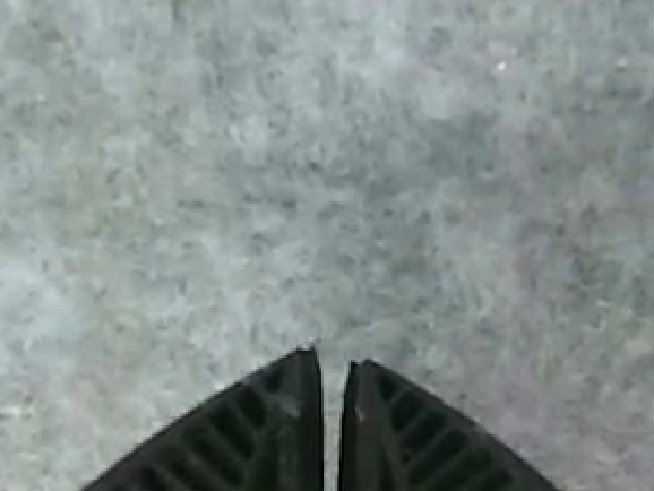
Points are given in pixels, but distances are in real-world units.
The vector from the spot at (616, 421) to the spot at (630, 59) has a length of 4.9 centimeters.
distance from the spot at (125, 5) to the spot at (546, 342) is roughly 7.0 centimeters
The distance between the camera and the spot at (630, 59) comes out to 12.8 centimeters.
